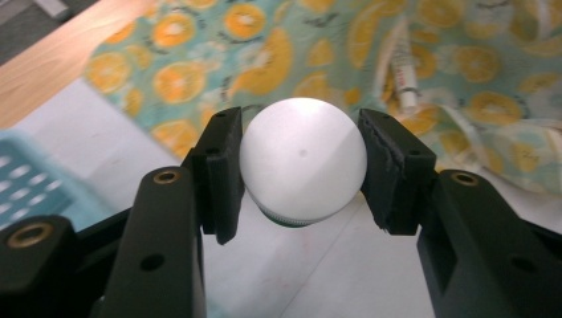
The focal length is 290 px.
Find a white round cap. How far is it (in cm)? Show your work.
Position in the image: (302, 153)
Endpoints: (246, 187), (359, 131)
Span in the image = sqrt((359 - 246)^2 + (187 - 131)^2) = 126 px
Physical span ≈ 3.7 cm
Depth = focal length * physical span / span in the image = 290 * 3.7 / 126 = 8.5 cm
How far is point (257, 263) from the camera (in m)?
0.232
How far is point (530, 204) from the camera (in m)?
0.256
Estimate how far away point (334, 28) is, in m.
0.191
